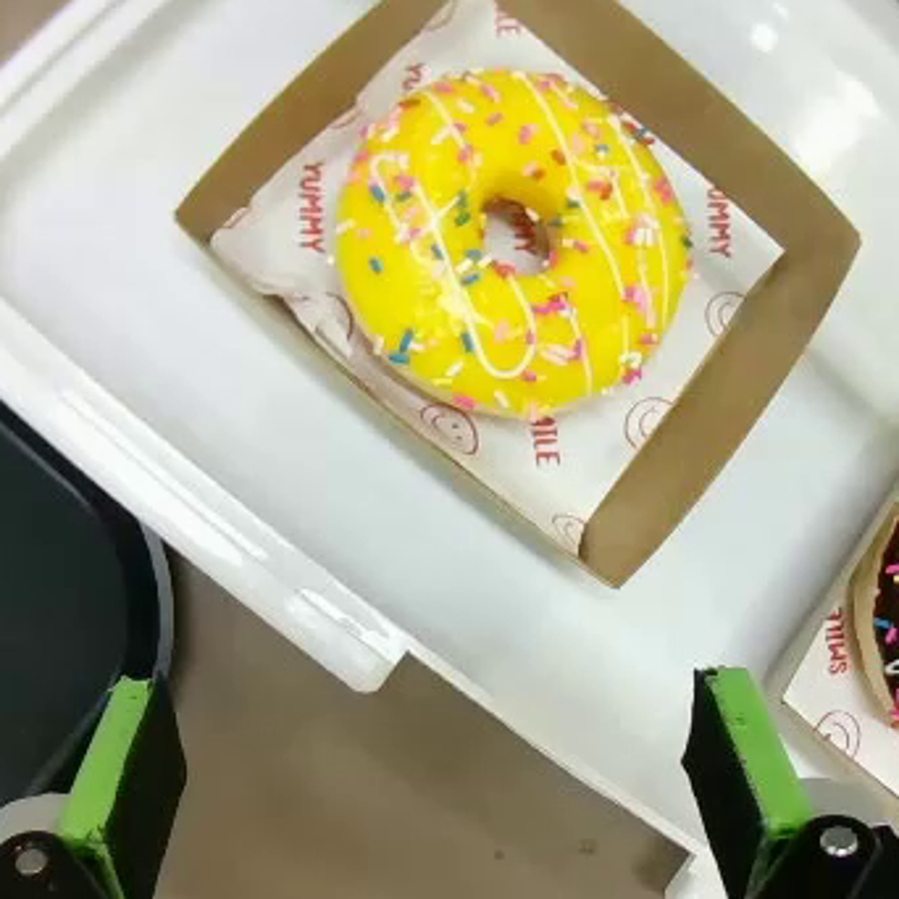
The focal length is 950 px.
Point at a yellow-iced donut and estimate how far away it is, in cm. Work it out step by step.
Position in the image: (490, 337)
Edge pixels: (444, 80), (572, 399)
Apparent size = √((572 − 444)² + (399 − 80)²) = 344 px
Real size ≈ 8.8 cm
Distance = focal length × real size ÷ apparent size = 950 × 8.8 ÷ 344 = 24.3 cm
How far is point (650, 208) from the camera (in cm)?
23.9
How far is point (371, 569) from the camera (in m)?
0.24
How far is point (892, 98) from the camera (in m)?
0.31
